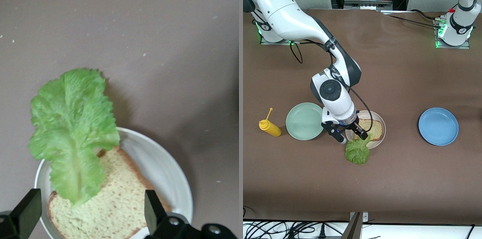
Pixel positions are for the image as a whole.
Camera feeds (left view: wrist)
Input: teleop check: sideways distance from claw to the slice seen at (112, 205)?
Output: 1.7 cm to the right
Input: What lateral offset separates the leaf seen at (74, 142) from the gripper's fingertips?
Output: 2.5 cm to the left
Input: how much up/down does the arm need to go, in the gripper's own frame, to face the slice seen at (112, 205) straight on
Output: 5.2 cm down
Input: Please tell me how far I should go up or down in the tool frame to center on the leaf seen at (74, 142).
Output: 3.4 cm up
